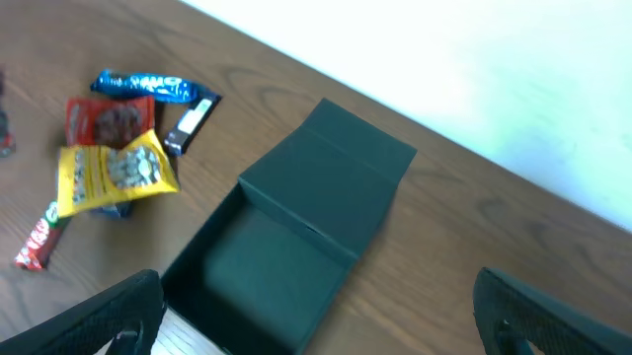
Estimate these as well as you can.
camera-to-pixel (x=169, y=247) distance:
49.1 cm
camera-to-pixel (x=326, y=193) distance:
48.1 cm
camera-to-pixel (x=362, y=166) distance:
55.7 cm
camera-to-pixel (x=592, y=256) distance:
51.2 cm
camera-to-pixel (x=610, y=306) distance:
48.4 cm
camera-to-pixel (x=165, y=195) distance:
52.2 cm
